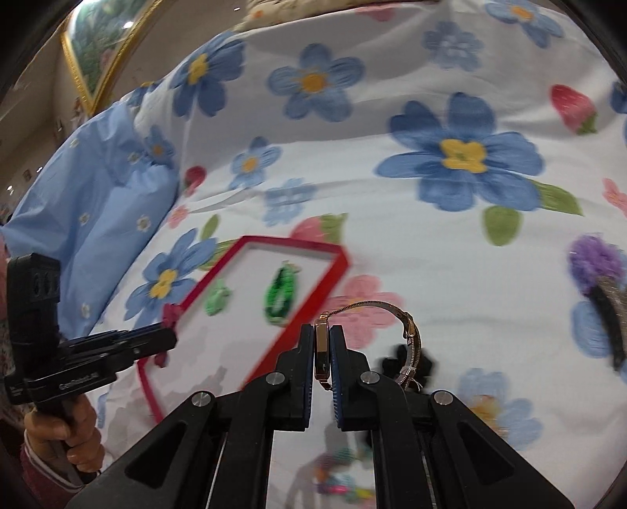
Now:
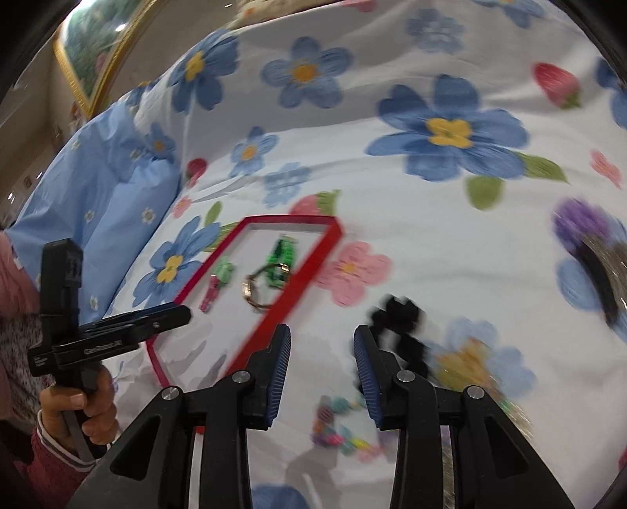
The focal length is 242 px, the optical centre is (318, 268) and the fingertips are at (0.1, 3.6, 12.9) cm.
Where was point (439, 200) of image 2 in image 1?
[453, 233]
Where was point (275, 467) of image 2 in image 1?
out of view
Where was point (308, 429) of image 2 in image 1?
[310, 476]
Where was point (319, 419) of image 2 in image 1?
[322, 467]
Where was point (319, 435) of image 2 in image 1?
[322, 484]
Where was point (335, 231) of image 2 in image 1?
[341, 262]
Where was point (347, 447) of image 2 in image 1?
[350, 496]
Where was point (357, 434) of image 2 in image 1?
[362, 483]
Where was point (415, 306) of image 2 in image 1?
[427, 355]
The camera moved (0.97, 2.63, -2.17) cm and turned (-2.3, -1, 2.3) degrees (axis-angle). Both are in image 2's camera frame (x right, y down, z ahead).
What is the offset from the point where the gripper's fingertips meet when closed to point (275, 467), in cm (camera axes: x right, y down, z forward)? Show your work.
In image 1: out of view, so can't triangulate
Depth ≈ 14.4 cm
Right of the camera ≈ -3.5 cm
Down from the camera ≈ 16.1 cm
From the fingertips = (right, down, depth) - fingertips = (-3.5, 16.1, 14.4) - (0.1, 3.6, 12.9) = (-3.6, 12.5, 1.5) cm
Between the fingers? no
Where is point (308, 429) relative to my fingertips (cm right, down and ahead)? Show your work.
In image 1: (310, 476)
Lens distortion: too large to triangulate
Depth ≈ 16.2 cm
Right of the camera ≈ -0.8 cm
Down from the camera ≈ 12.9 cm
From the fingertips = (right, down, depth) - fingertips = (-0.8, 12.9, 16.2) - (0.1, 3.6, 12.9) = (-0.9, 9.3, 3.3) cm
Between the fingers? no
